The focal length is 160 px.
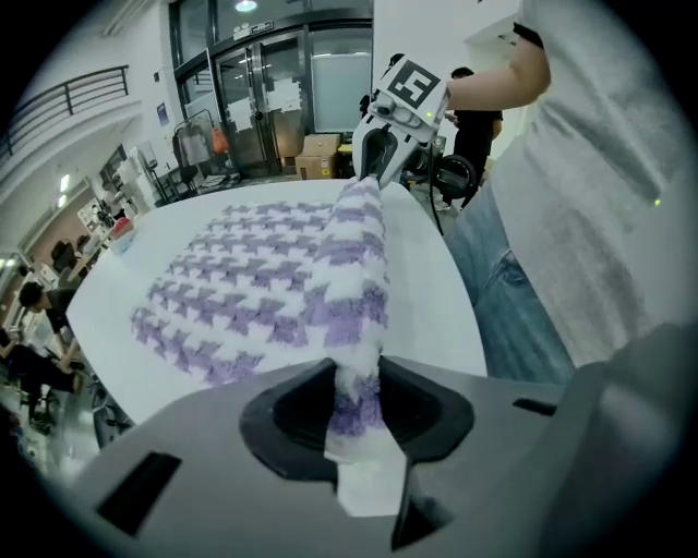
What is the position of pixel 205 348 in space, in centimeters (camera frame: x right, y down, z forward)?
(-15.7, 7.8, 13.7)

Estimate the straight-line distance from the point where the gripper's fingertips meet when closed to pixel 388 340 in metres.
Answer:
0.05

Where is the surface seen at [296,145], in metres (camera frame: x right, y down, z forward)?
(-1.081, -2.615, 2.689)

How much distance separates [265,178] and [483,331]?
157.71 inches

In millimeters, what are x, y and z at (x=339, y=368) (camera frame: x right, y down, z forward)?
(-7, 60, 99)

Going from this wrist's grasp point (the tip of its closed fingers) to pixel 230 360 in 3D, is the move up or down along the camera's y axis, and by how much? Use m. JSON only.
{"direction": "down", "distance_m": 0.030}

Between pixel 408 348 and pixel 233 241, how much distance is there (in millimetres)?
294

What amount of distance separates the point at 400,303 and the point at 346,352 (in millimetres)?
96

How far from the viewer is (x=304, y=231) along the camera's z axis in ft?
0.83

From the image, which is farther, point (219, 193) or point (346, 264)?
point (219, 193)

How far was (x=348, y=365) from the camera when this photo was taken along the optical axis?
0.327 feet

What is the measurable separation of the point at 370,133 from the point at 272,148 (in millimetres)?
3772

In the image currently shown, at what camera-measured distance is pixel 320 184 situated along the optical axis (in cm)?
40.3

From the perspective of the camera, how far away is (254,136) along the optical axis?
241.4cm

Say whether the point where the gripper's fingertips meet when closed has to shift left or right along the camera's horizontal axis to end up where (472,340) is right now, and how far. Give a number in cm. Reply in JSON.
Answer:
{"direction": "right", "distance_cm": 12.2}

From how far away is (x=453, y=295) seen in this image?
18.2cm

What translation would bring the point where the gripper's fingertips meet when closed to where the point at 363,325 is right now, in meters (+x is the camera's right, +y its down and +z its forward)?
(0.001, -0.020, 0.001)

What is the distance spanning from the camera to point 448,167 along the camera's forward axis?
1.62m

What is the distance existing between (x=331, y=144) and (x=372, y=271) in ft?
9.66

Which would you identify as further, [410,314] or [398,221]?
[398,221]

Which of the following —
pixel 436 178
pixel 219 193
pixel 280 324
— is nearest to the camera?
pixel 280 324

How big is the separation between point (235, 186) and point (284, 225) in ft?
12.31

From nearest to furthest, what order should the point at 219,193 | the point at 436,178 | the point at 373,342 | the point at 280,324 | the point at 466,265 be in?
the point at 373,342 → the point at 280,324 → the point at 466,265 → the point at 219,193 → the point at 436,178

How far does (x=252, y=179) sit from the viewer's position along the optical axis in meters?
2.95

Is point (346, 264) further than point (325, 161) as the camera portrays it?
No

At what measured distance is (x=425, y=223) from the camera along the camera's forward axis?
11.10 inches

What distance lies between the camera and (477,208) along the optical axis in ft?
0.69
